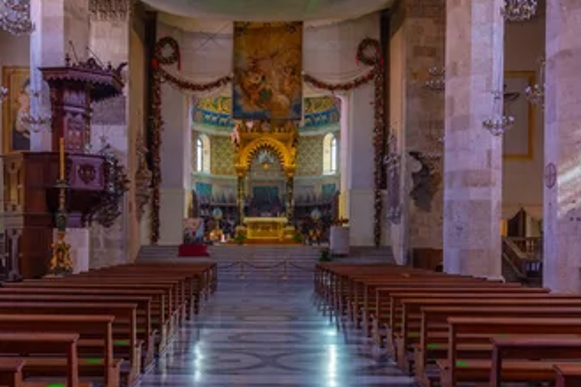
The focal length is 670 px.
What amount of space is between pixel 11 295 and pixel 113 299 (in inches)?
41.9

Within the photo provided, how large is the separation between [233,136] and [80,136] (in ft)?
60.1

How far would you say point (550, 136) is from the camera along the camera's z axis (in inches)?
365

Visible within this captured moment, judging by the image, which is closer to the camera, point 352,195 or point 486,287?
point 486,287

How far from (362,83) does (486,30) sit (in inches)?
426

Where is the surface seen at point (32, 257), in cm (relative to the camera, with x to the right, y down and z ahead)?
(-537, 133, 1363)

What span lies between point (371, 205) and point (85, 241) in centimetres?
1347

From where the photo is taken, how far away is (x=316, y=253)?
76.5ft

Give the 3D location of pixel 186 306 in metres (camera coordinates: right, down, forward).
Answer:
(-1.73, 1.88, 10.91)

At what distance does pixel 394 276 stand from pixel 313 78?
1636 cm

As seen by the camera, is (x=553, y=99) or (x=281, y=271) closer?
(x=553, y=99)

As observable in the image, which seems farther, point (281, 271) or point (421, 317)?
point (281, 271)

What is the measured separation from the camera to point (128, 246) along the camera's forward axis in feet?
67.5

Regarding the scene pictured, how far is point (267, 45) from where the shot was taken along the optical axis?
2375 centimetres

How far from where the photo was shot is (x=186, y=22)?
26.5 m

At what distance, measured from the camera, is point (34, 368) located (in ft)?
15.0

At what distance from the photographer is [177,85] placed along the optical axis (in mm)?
25587

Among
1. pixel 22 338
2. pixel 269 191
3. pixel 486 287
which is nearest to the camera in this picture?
pixel 22 338

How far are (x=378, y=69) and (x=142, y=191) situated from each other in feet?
31.3

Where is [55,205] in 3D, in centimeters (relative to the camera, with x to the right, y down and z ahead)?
(-464, 25, 1299)

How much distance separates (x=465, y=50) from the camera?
15.1m

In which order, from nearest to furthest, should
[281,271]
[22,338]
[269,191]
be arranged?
1. [22,338]
2. [281,271]
3. [269,191]

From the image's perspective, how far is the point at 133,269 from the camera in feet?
41.1
